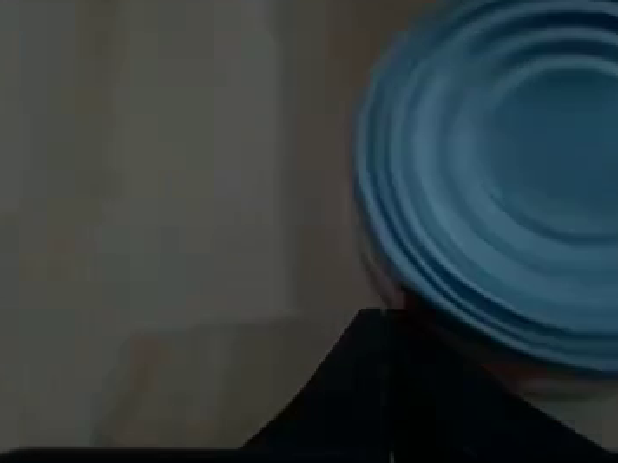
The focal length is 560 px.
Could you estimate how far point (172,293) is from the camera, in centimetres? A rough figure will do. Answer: 14 centimetres.
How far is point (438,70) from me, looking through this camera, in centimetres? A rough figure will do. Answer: 11 centimetres.
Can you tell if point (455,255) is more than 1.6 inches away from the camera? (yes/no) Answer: Yes.
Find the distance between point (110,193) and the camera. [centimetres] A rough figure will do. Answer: 15 centimetres.
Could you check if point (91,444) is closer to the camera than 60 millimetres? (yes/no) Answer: No.
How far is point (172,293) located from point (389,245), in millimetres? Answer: 60 millimetres.
